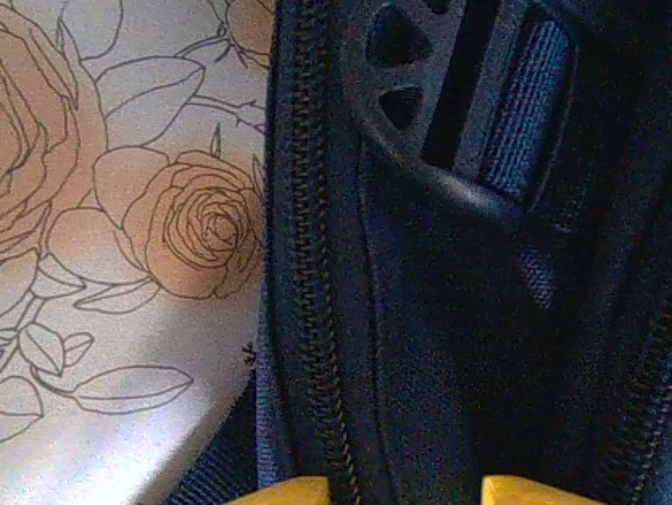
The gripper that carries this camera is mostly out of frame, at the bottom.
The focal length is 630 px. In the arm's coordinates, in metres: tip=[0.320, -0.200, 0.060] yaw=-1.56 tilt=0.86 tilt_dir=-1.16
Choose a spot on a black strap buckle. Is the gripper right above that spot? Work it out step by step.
Black strap buckle: at (464, 87)
Spot straight below the gripper: (395, 497)
Offset right in the picture ~ 0.020 m
Offset up in the picture ~ 0.062 m
Picture right, in the arm's axes = (cos(yaw), sin(yaw)) = (cos(-1.56), sin(-1.56)) = (0.011, -1.000)
Picture up, in the arm's axes = (-sin(yaw), cos(yaw)) = (1.000, 0.011)
Move = offset right * picture right + offset up * picture up = 0.020 * (0.011, -1.000) + 0.062 * (1.000, 0.011) = (0.062, -0.019) m
New position = tip + move = (0.320, -0.200) + (0.062, -0.019) = (0.382, -0.219) m
Distance to move = sqrt(0.062**2 + (-0.019)**2) = 0.065 m
Lined up (within 0.02 m)? 0.065 >= 0.02, so no
